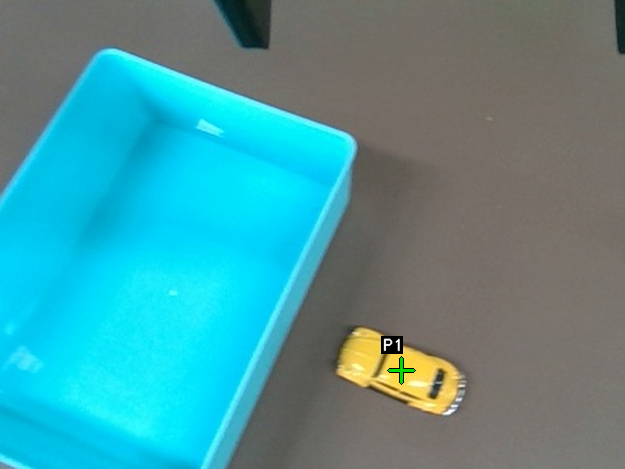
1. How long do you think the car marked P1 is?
roughly 11.2 cm
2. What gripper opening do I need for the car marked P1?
roughly 4.4 cm
